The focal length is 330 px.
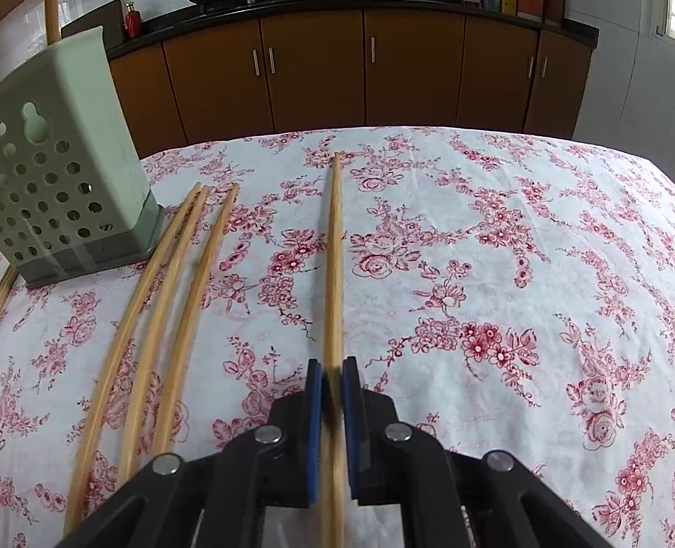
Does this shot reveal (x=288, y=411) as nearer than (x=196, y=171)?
Yes

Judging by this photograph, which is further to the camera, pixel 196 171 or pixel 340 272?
pixel 196 171

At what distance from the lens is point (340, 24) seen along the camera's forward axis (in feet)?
3.097

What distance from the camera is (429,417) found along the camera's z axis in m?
0.112

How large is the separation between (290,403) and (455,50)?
141.3 centimetres

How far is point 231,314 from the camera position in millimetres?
149

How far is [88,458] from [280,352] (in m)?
0.102

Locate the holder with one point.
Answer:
(49, 172)

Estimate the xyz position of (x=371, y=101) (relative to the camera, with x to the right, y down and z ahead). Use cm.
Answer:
(13.6, -69.4, 119.4)

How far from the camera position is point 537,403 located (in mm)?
111

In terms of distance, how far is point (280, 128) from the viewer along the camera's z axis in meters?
1.233

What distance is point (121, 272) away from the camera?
172mm

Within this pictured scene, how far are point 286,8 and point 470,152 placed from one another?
3.516 feet

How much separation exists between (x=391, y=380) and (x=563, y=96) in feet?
5.781

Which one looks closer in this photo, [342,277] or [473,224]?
[342,277]

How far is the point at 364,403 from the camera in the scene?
0.088 meters

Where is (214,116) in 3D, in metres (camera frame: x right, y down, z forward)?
(-0.485, -0.631, 1.141)

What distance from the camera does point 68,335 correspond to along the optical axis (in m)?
0.139
